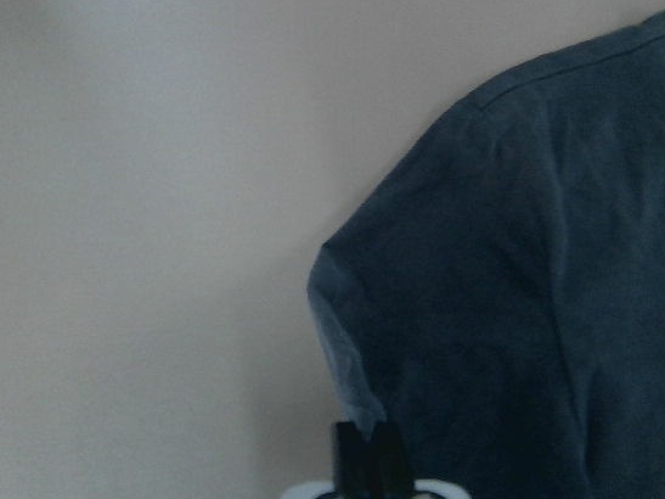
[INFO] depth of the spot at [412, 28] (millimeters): 240
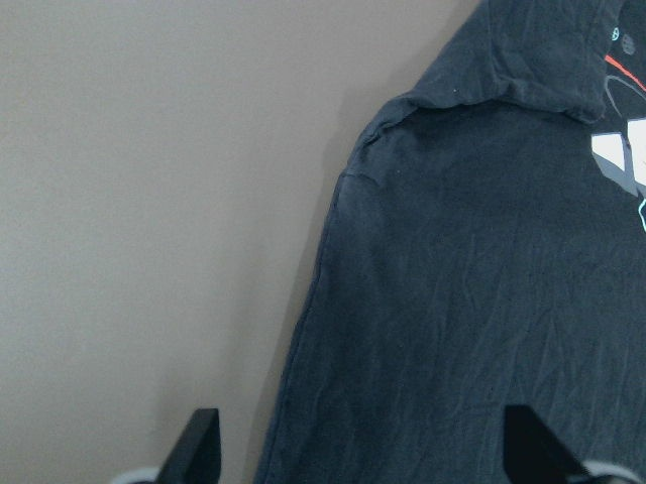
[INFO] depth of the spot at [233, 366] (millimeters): 292
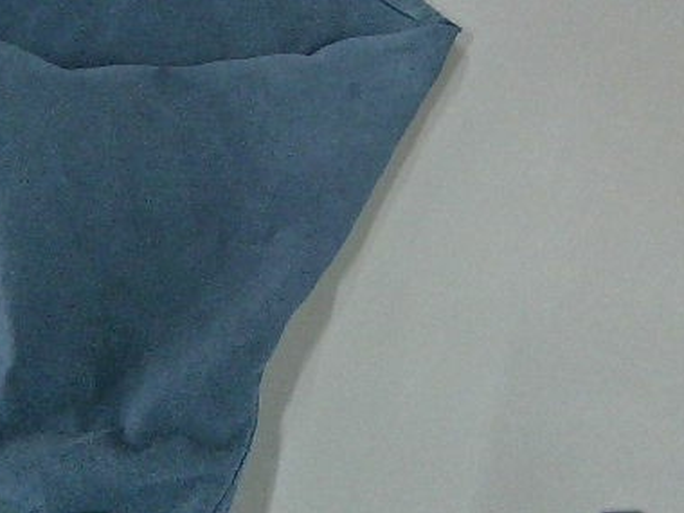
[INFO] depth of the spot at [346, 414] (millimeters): 285
